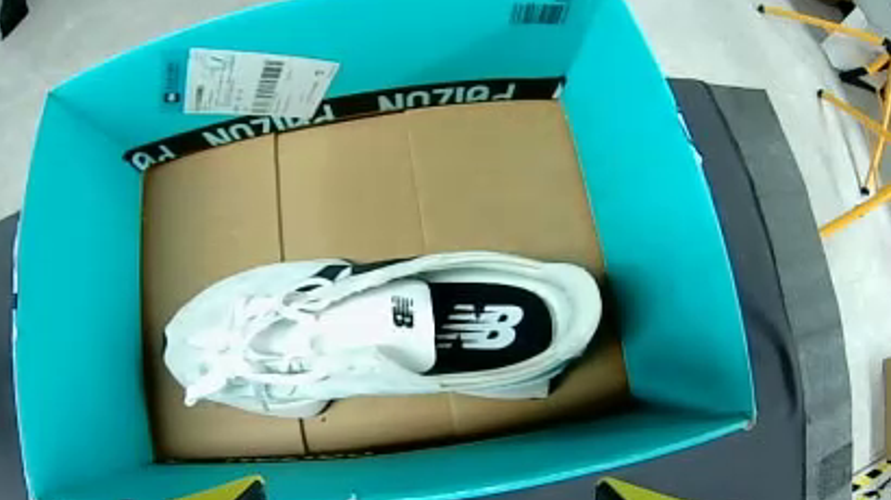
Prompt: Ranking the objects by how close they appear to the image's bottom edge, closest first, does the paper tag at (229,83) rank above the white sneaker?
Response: no

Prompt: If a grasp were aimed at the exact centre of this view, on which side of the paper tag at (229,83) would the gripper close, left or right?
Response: right

